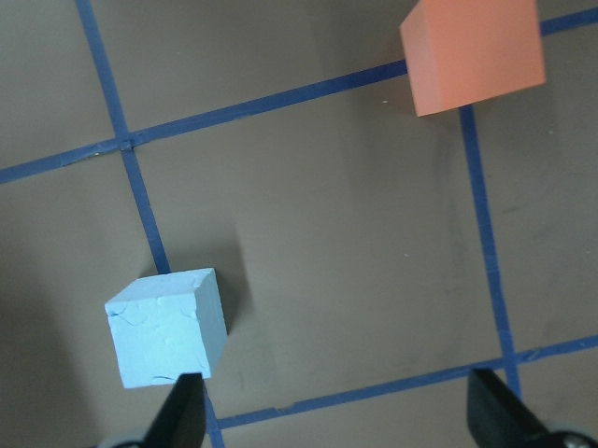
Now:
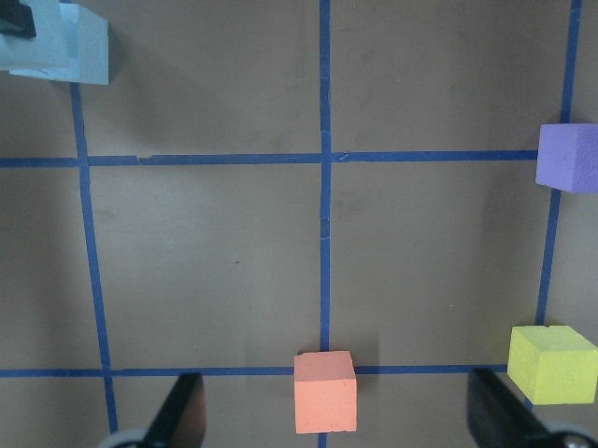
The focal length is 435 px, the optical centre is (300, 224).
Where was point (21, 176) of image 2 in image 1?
out of view
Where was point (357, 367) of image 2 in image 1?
out of view
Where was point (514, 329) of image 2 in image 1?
out of view
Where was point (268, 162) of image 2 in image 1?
[438, 381]
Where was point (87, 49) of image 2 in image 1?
[207, 328]
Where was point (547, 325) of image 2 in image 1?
out of view
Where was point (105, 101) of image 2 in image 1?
[225, 355]
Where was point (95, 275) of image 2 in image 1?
out of view
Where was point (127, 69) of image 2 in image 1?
[246, 314]
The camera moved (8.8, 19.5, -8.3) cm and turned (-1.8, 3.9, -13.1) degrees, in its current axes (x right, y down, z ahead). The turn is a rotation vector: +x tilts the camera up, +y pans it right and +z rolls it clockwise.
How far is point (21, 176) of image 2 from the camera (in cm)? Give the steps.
In image 1: out of view, so can't triangulate
Depth by eye ≈ 44.1 cm
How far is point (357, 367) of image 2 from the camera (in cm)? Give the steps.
In image 1: out of view, so can't triangulate
Depth by eye ≈ 48.8 cm
